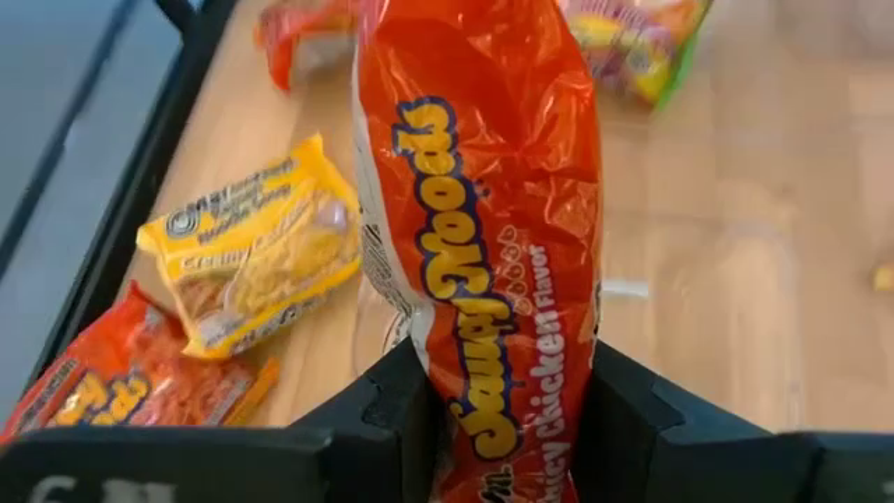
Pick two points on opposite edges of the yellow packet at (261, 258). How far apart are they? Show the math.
True size ≈ 10.5 cm
Opposite edges: (224, 187), (294, 319)
Apparent size = √((294 − 224)² + (319 − 187)²) = 149 px
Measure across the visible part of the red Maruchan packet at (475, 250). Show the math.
True size ≈ 4.0 cm
Opposite edges: (365, 252), (600, 249)
Apparent size = √((600 − 365)² + (252 − 249)²) = 235 px
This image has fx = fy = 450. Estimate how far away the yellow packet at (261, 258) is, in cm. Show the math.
Depth = focal length × true size / apparent size = 450 × 10.5 / 149 = 31.7 cm
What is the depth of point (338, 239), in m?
0.302
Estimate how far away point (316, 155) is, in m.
0.333
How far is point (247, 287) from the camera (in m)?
0.288
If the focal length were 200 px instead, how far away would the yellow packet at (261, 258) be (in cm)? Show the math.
Depth = focal length × true size / apparent size = 200 × 10.5 / 149 = 14.1 cm
